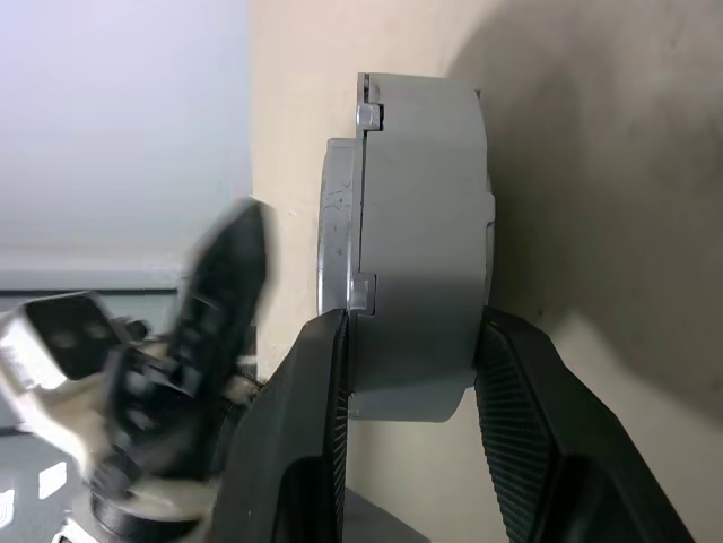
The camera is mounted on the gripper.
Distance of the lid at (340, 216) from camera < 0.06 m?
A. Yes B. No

B

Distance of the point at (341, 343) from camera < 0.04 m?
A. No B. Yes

A

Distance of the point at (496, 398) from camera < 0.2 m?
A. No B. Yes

B

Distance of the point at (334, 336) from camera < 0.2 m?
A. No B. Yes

B

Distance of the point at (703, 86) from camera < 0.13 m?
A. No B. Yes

B

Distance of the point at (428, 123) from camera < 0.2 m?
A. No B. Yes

B

